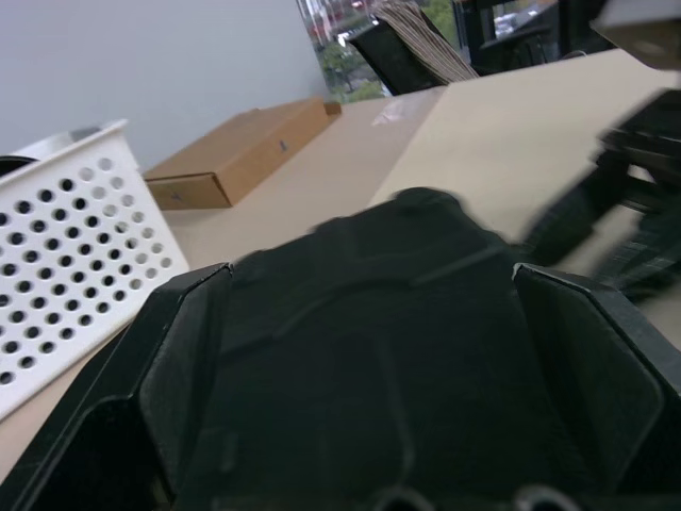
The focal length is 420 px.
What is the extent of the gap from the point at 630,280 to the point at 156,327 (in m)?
0.157

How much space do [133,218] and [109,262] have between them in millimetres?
38

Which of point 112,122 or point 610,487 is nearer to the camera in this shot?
point 610,487

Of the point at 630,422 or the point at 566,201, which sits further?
the point at 566,201

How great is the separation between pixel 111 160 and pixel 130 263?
78mm

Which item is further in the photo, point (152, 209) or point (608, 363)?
point (152, 209)

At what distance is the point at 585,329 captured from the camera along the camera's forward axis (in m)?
0.075

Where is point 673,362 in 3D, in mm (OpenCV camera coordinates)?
(50, 16, 61)

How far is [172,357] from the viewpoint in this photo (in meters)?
0.067

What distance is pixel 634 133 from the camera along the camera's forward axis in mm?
167

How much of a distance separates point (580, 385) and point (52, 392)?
1.073ft

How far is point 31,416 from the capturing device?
0.896 feet

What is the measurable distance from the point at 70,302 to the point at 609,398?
329 mm

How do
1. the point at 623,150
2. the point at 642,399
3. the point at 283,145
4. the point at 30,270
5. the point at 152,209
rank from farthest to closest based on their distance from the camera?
the point at 283,145
the point at 152,209
the point at 30,270
the point at 623,150
the point at 642,399

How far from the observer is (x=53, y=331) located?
0.288 metres

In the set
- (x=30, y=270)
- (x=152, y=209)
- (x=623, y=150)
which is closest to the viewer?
(x=623, y=150)

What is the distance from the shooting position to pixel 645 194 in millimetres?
180

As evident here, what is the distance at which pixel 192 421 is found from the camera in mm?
74

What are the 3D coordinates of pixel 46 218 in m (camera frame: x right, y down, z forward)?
(-0.195, -0.025, 0.278)

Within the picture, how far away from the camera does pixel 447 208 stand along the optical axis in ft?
0.808

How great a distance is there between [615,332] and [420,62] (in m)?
1.182

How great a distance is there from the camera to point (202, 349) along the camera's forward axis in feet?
0.265

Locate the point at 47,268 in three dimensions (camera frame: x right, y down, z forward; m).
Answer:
(-0.200, 0.008, 0.285)
